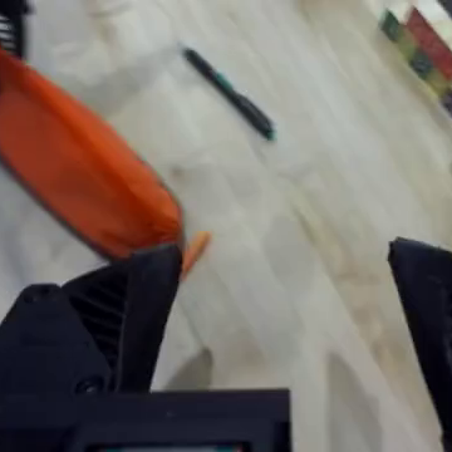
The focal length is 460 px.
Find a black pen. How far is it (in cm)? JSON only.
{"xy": [245, 107], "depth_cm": 47.6}
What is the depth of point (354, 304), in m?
0.428
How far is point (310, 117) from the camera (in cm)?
49.8
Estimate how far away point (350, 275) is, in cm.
43.9
